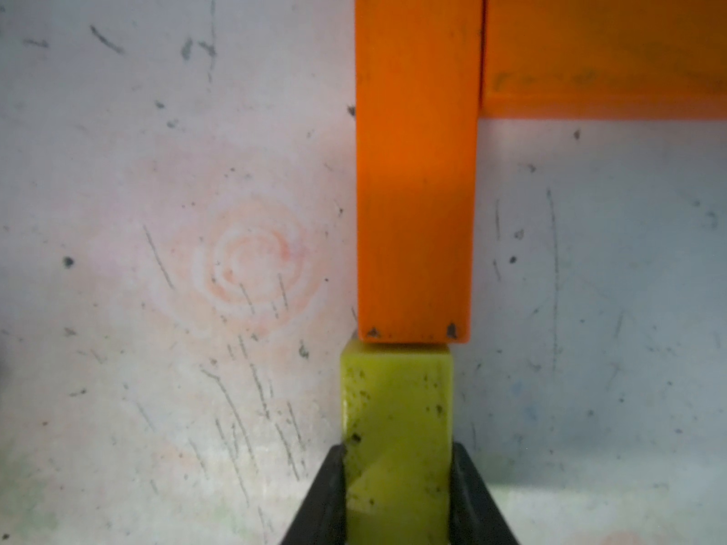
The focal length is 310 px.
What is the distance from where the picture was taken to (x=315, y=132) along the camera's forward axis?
3.52 inches

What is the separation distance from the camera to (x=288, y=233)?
93 mm

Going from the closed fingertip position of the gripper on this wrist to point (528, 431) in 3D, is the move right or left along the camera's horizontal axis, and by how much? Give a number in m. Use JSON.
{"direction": "right", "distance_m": 0.042}

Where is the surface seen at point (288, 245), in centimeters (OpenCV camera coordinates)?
(-2.2, -0.7, 9.4)

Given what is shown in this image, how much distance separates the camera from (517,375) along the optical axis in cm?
8.7

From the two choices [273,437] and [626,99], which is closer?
[626,99]

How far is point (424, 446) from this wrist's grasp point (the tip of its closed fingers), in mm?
22

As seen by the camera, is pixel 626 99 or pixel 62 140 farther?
pixel 62 140

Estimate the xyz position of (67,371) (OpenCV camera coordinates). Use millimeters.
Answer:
(-94, 30, 106)

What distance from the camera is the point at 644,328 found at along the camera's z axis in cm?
8.3

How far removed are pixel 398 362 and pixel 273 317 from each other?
4.3 cm

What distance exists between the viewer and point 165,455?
10.5 cm

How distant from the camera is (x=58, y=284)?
103 mm

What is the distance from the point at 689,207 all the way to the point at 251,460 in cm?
15.0

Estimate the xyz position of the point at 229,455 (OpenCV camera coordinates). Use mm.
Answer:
(-44, 56, 103)

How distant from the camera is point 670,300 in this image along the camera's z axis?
0.266 ft

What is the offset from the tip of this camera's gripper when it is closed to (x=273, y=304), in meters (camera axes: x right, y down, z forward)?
(-0.036, -0.044, 0.003)

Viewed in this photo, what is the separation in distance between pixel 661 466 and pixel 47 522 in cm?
20.5

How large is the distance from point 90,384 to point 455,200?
0.12 meters

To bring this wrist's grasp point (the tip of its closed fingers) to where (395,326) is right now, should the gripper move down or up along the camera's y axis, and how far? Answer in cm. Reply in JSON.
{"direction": "up", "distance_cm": 4.1}

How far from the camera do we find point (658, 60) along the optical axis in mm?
65

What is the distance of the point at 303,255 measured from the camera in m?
0.09

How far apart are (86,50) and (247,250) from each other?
67mm

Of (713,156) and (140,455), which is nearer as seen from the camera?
(713,156)
